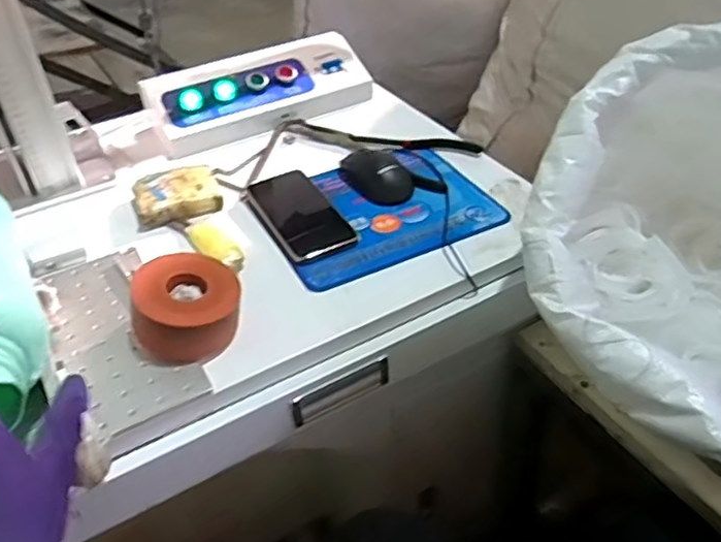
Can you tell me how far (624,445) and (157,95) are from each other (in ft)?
2.37

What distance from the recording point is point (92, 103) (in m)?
2.00

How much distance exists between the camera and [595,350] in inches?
20.86

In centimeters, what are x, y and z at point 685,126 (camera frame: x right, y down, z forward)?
(32.9, -14.6, 67.0)

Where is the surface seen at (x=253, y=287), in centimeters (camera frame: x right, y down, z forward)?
(-11.1, 1.7, 68.6)

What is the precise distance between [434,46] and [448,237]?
2.316 ft

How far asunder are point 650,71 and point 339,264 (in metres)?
0.35

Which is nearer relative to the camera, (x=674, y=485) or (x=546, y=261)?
(x=546, y=261)

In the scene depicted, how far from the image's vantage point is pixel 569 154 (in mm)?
579

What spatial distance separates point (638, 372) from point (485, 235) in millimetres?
260

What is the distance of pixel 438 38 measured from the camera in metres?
1.29

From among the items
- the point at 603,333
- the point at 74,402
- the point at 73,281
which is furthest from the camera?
the point at 73,281

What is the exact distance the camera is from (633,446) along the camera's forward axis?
654mm

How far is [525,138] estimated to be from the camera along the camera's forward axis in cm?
113.1

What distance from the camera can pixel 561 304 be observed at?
1.803 ft

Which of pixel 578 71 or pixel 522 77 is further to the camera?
pixel 522 77

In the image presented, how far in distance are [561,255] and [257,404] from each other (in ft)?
0.99

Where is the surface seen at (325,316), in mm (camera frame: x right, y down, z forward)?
(-35, 45, 654)

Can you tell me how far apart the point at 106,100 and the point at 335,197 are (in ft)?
4.96

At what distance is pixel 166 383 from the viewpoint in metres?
0.59

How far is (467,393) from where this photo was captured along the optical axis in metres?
0.86

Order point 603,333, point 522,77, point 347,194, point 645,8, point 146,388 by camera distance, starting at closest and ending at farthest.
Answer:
point 603,333 < point 146,388 < point 347,194 < point 645,8 < point 522,77
